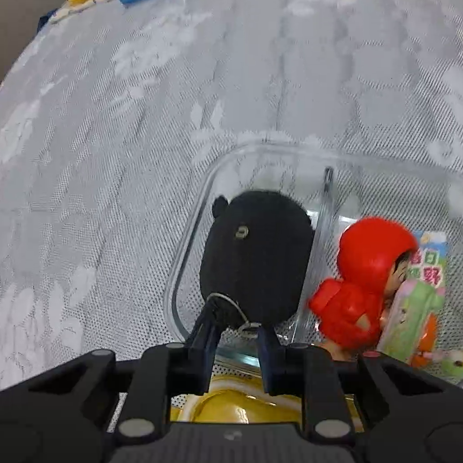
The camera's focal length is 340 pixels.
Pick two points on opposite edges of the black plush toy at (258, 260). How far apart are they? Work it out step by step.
Actual size ≈ 6.2 cm
Edge pixels: (204, 249), (306, 270)
Size in pixels = √((306 − 204)² + (270 − 249)²) = 104 px
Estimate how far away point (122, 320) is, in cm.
25.8
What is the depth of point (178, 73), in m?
0.339
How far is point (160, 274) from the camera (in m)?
0.263
